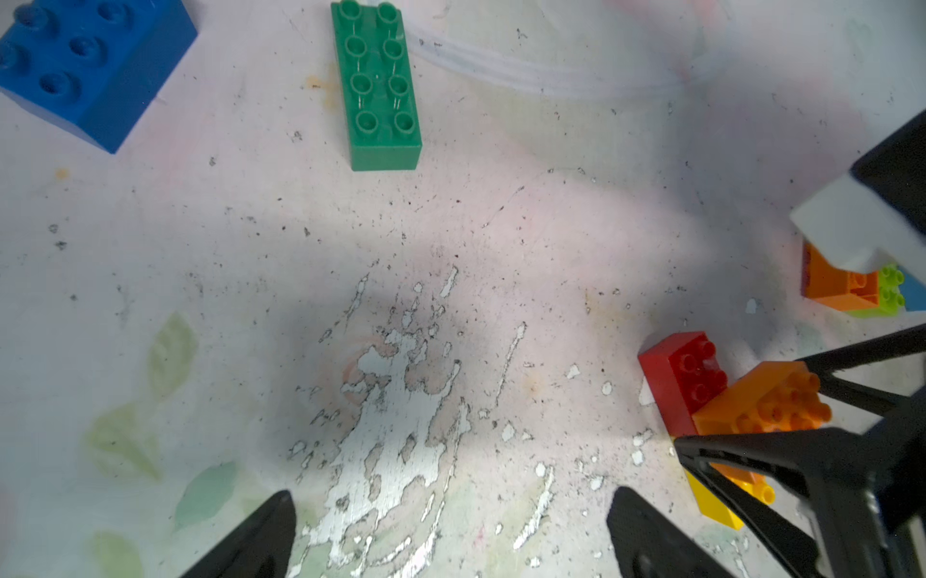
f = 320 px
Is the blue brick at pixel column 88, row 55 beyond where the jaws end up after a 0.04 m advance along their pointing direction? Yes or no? yes
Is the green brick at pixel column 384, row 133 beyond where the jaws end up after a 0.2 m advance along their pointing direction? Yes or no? no
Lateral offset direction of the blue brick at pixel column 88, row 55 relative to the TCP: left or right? I'd say left.
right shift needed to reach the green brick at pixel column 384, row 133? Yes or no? no
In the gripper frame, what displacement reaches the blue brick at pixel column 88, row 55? It's 0.127 m left, 0.111 m up and 0.077 m forward.
